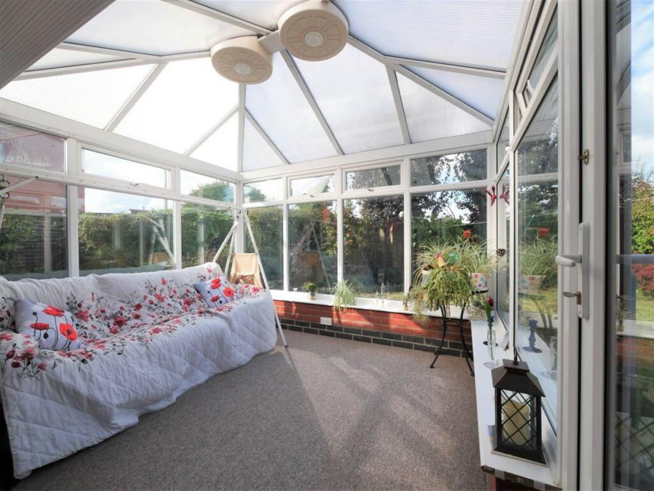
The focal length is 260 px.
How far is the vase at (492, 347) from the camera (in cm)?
156.1
